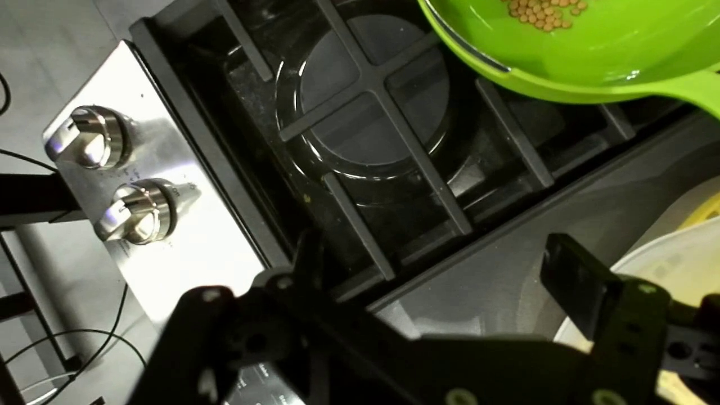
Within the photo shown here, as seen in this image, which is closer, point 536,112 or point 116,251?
point 536,112

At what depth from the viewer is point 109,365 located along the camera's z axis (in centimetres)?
139.1

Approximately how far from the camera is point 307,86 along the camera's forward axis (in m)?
0.304

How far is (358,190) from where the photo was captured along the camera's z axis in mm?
317

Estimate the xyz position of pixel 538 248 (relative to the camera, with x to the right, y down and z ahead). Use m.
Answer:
(0.118, 0.030, 0.274)

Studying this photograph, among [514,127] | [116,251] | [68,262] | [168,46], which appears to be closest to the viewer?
[514,127]

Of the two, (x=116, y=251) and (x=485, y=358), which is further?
(x=116, y=251)

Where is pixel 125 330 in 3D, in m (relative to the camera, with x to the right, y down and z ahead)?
(-0.786, 0.428, 1.383)

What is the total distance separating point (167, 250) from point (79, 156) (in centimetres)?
9.9

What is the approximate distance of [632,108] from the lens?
264 mm

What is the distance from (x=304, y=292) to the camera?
110mm

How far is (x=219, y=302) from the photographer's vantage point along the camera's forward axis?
0.103 meters

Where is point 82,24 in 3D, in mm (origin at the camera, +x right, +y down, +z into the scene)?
(-869, -559, 1293)

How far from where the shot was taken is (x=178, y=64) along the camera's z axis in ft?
0.996

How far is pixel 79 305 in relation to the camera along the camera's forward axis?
1397 millimetres

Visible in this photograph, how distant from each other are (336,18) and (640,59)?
18.0 cm

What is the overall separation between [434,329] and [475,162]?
123 mm

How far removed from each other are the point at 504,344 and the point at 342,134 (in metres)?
0.227

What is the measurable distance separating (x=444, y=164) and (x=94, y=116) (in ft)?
0.895

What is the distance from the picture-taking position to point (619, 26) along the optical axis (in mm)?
229

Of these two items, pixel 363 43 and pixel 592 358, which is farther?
pixel 363 43

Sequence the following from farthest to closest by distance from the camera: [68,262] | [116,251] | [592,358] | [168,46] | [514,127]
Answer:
1. [68,262]
2. [116,251]
3. [168,46]
4. [514,127]
5. [592,358]

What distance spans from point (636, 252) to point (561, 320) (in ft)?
0.379
